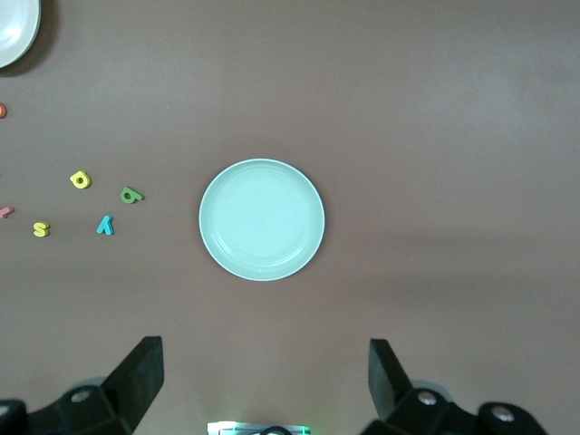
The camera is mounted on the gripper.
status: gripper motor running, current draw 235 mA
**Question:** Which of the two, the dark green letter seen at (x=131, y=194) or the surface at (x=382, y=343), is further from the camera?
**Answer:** the dark green letter seen at (x=131, y=194)

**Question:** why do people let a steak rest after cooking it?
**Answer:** resting helps the meat hold onto its juices when you cut it.

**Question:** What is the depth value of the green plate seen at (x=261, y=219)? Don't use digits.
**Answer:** fifty-eight centimetres

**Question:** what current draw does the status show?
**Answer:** the current draw is 235 mA.

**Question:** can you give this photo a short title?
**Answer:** plate and scattered letters

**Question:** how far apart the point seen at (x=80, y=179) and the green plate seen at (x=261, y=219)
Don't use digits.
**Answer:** thirty centimetres

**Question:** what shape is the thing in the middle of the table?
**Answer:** it's round.

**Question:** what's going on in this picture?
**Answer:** a plate and some small colorful letters sit on a plain grayish-brown surface, with dark gripper parts and a bit of another plate at the edges.

